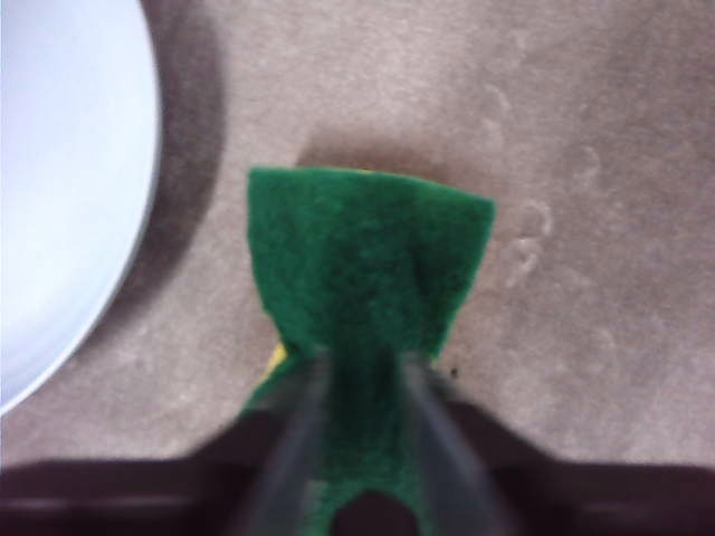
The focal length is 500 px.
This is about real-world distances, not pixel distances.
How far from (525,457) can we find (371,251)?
0.065m

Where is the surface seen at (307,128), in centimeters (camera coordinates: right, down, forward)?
(-1.9, -4.6, 16.7)

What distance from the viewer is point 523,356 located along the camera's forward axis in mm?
165

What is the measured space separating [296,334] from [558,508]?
9.1 centimetres

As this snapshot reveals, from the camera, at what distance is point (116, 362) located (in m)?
0.172

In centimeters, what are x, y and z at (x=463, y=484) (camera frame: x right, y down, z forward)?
(1.6, 3.6, 8.3)

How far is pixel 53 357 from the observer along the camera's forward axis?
0.150 meters

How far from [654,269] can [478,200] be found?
69mm

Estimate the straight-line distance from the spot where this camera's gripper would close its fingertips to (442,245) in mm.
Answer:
38

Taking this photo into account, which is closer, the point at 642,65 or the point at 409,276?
the point at 409,276

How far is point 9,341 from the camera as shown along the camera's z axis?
164mm

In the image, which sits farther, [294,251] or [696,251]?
[696,251]

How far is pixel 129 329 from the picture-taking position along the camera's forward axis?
0.171m

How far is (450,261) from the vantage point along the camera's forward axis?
0.448ft

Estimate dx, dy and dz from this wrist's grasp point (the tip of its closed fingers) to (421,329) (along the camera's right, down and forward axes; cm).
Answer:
(1.5, -0.9, 0.2)

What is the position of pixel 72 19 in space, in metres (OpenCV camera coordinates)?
(-0.092, -0.077, 0.158)

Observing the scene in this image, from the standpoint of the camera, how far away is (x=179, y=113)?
0.555 feet

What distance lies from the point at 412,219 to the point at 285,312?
0.042 metres

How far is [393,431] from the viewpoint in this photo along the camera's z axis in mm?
132

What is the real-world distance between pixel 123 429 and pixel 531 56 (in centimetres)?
18.3

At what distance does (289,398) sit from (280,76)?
11.2 centimetres

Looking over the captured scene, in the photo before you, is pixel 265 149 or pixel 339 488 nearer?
pixel 339 488

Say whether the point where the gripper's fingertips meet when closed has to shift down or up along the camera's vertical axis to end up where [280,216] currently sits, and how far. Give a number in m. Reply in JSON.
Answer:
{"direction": "up", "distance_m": 0.039}

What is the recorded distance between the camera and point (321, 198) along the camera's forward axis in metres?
0.131

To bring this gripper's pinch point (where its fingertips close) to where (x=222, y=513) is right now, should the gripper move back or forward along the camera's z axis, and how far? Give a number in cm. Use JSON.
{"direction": "back", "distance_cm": 7.5}
